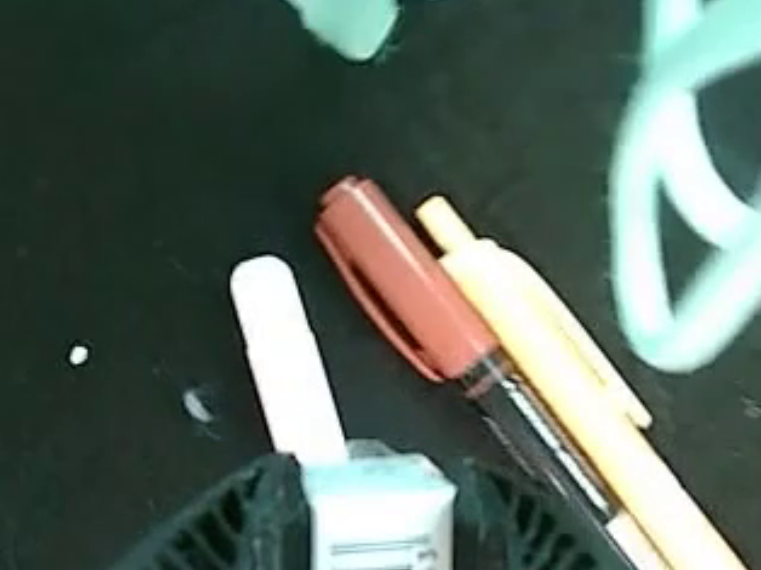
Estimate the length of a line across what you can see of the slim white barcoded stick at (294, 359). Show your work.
Real size: about 1.4 cm
Edge pixels: (250, 372), (320, 352)
Size in the image = sqrt((320 - 250)^2 + (372 - 352)^2) = 73 px
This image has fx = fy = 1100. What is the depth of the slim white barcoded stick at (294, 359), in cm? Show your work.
Distance from the camera = focal length * real size / size in the image = 1100 * 1.4 / 73 = 21.1 cm
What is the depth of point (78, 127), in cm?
23.2
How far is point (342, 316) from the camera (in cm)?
23.4
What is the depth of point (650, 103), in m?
0.247
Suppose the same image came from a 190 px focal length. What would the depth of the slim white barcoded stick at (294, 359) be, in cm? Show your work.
Distance from the camera = focal length * real size / size in the image = 190 * 1.4 / 73 = 3.6 cm
